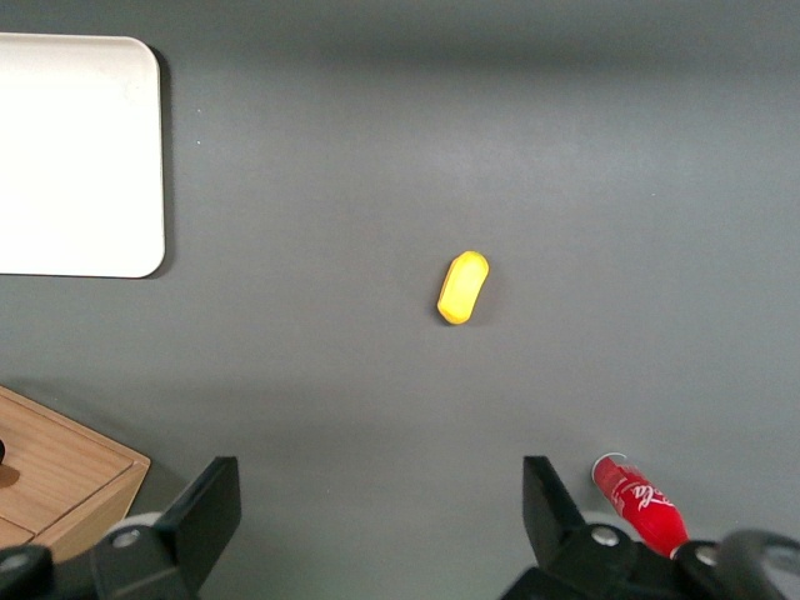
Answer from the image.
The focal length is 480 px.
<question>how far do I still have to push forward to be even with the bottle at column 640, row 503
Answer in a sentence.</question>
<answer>The gripper's remaining advance to be level with the bottle at column 640, row 503 is 0.314 m.</answer>
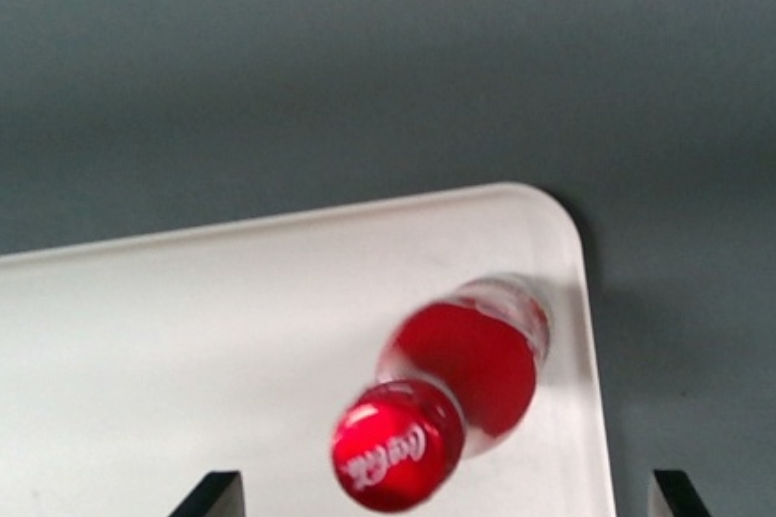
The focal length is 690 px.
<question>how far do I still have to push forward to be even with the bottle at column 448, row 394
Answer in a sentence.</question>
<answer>The gripper's remaining advance to be level with the bottle at column 448, row 394 is 0.024 m.</answer>
